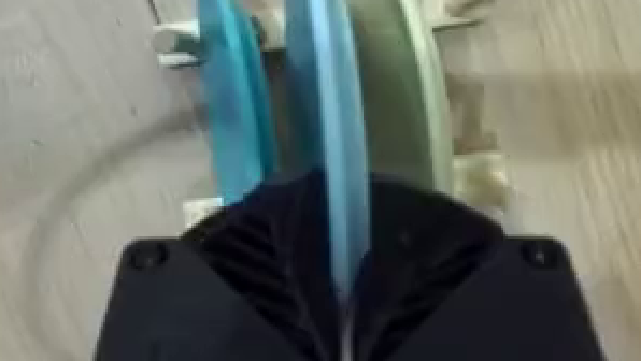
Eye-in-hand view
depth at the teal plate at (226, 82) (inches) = 8.8
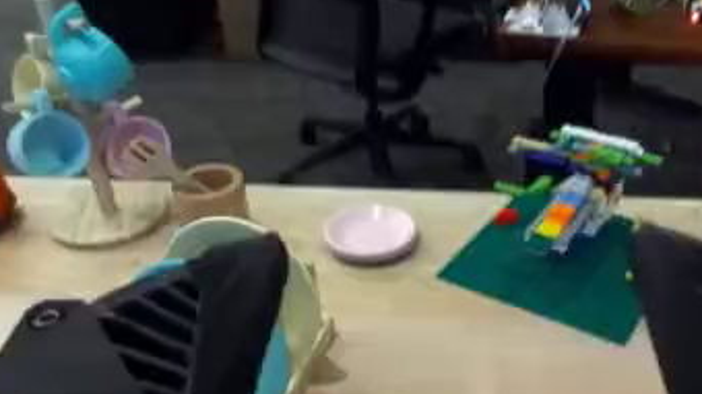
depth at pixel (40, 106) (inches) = 25.1
